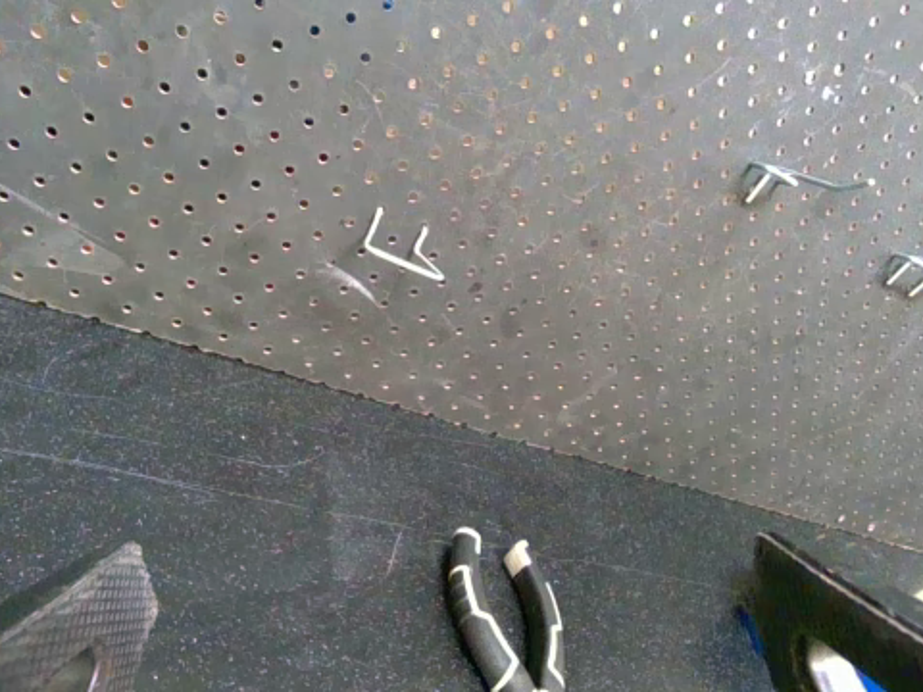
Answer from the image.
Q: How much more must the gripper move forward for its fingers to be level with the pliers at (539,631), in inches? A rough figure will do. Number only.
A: 5
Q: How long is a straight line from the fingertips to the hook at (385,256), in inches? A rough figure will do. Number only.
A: 11
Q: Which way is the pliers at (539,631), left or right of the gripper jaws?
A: right
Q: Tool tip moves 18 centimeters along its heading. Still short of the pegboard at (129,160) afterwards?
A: yes
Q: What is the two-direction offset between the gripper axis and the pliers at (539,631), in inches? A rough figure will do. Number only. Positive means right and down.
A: 2, 7
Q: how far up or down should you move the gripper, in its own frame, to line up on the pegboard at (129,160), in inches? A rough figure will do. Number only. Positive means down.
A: -1
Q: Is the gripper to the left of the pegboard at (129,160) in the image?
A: no
